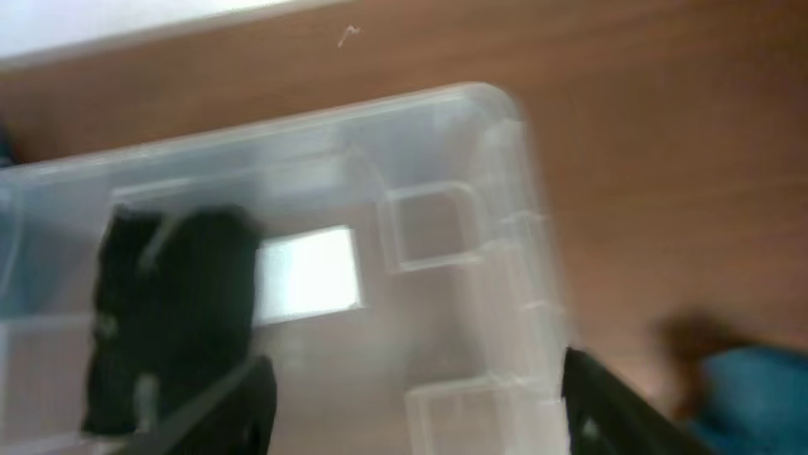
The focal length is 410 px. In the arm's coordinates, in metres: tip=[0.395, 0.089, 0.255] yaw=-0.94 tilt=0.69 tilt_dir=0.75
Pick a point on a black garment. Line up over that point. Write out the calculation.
Black garment: pixel (174, 286)
Going straight down, the gripper lands at: (429, 344)
Offset right in the image ≈ -0.195 m
Offset up in the image ≈ 0.042 m
Image right, in the arm's axes = (cos(yaw), sin(yaw)) = (cos(-0.94), sin(-0.94)) = (0.590, -0.808)
Image up, in the arm's axes = (-sin(yaw), cos(yaw)) = (0.808, 0.590)
Move = offset right × image right + offset up × image up = -0.195 × (0.590, -0.808) + 0.042 × (0.808, 0.590) = (-0.081, 0.182) m
Goal = tip + move = (0.395, 0.089) + (-0.081, 0.182) = (0.314, 0.271) m
Length of the move = √((-0.081)² + 0.182²) = 0.199 m
Lined up already (within 0.02 m)? 0.199 ≥ 0.02, so no
